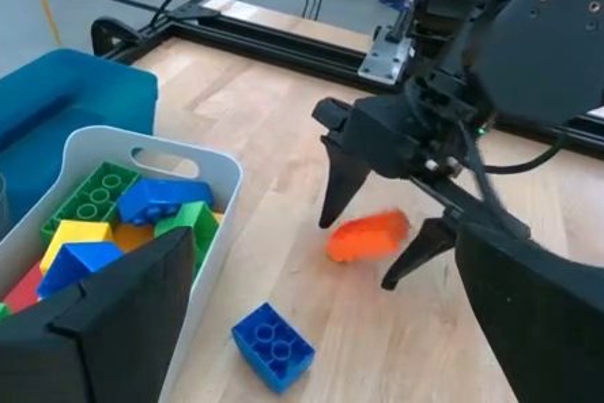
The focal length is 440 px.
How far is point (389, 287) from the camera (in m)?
0.34
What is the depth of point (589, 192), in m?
0.47
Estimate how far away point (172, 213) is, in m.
0.31
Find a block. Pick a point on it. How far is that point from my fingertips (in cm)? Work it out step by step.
Where the fingertips would meet: pixel (323, 239), depth ≈ 11.0 cm
Block: pixel (367, 236), depth ≈ 34.3 cm
Ahead = object depth − fingertip depth = 34.3 − 11.0 = 23.3 cm
Right of the fingertips ≈ 5.6 cm
Down from the fingertips ≈ 3.8 cm
Distance = √(ahead² + right² + down²) = √(23.3² + 5.6² + 3.8²) = 24.3 cm
